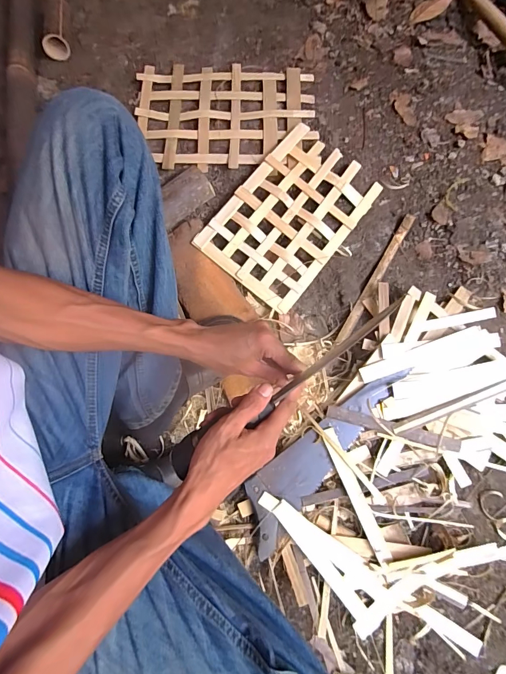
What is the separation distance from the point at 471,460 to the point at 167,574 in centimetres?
51.9

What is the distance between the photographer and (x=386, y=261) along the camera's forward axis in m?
0.73

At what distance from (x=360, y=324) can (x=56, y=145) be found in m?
0.57

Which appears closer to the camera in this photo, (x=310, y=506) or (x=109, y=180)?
(x=109, y=180)

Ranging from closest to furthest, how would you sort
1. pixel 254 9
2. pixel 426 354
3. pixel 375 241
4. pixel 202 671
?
pixel 202 671
pixel 426 354
pixel 375 241
pixel 254 9

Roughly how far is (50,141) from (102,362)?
0.814 feet

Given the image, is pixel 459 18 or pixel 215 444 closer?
pixel 215 444

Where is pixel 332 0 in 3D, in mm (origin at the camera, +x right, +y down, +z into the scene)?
(198, -847, 911)

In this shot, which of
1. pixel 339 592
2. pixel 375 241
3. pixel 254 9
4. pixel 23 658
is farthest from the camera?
pixel 254 9

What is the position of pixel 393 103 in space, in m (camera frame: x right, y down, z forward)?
(0.309, -0.519, 0.816)

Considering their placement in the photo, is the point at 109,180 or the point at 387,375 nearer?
the point at 109,180

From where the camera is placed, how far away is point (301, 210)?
29.06 inches

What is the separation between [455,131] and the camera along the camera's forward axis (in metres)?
0.79

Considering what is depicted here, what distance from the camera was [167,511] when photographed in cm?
33.7

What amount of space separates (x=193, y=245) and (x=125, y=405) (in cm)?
33.6

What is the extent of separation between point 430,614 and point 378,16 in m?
1.27

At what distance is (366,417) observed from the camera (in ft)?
2.09

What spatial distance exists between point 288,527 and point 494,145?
0.86 m

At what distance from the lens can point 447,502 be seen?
0.62m

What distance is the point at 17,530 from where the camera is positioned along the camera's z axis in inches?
11.56

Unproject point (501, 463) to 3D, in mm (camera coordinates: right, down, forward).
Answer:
(412, 211, 629)

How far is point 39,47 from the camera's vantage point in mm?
789

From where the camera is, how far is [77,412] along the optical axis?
0.42m
